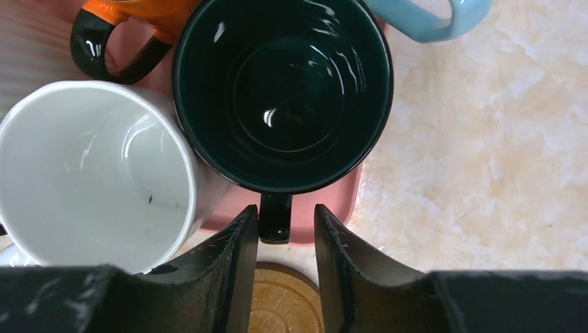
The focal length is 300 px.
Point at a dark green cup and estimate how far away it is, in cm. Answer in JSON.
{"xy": [282, 79], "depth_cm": 15.5}
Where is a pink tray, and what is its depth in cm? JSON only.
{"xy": [129, 37], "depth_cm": 19.6}
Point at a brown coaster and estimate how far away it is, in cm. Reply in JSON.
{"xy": [286, 312], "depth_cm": 22.5}
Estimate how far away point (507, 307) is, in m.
0.032
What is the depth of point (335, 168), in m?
0.126
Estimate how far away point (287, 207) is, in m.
0.134
